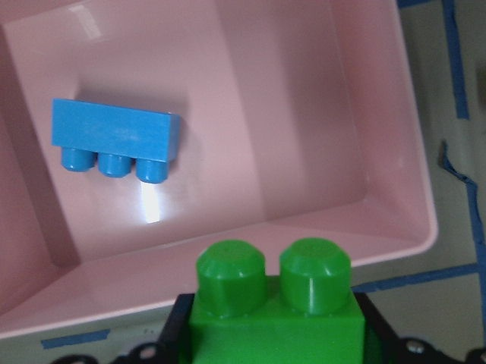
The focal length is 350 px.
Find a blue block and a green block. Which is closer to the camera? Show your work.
Blue block: at (124, 134), depth: about 26.9 cm
Green block: at (299, 316), depth: about 12.1 cm
Comparison: 12.1 < 26.9
Closer to the camera: green block
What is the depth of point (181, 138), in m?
0.302
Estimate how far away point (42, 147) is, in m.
0.309
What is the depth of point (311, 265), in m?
0.120
